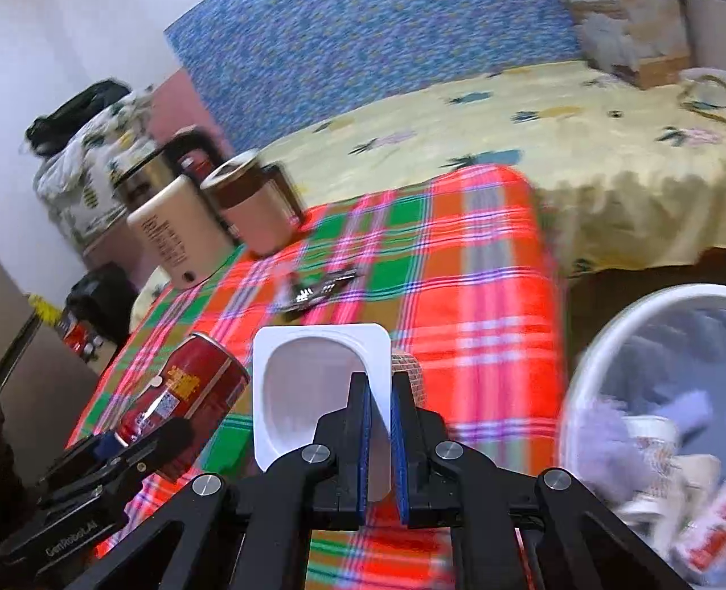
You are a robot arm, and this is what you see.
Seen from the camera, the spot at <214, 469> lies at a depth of 0.246 meters.
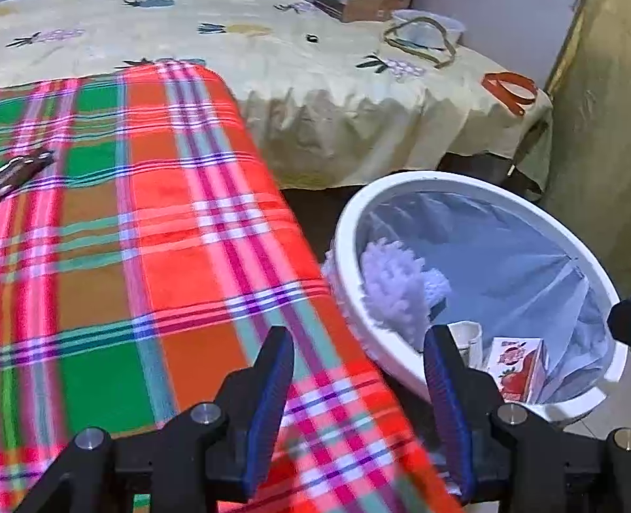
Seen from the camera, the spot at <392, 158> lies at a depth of 0.761 meters.
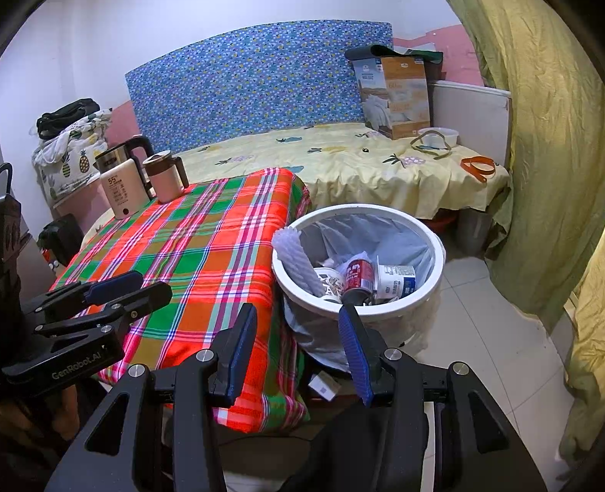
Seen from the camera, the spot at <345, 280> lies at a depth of 0.378 meters.
